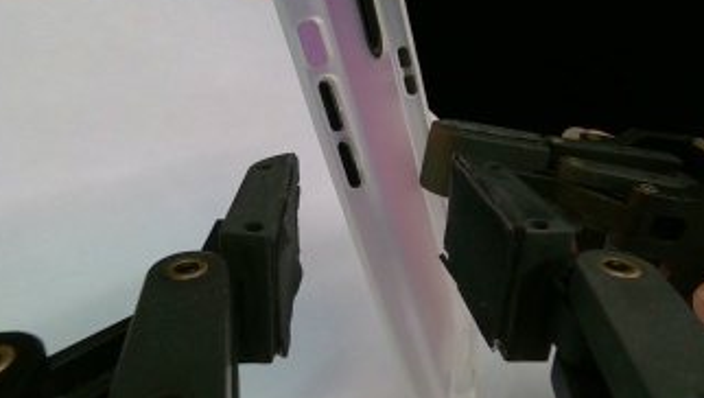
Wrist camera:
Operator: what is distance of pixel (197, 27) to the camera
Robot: about 40.6 cm
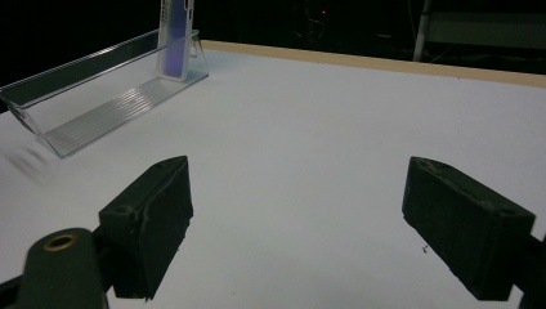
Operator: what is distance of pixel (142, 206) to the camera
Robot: about 6.6 cm
